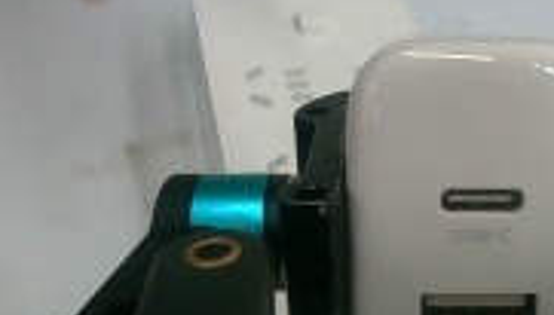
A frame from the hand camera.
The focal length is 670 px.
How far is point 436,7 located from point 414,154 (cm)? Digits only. 28
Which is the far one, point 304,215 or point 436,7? point 436,7
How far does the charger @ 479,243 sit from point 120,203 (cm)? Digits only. 17
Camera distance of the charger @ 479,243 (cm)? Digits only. 8
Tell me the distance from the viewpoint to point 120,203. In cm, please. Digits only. 23
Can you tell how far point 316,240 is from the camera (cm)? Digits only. 8
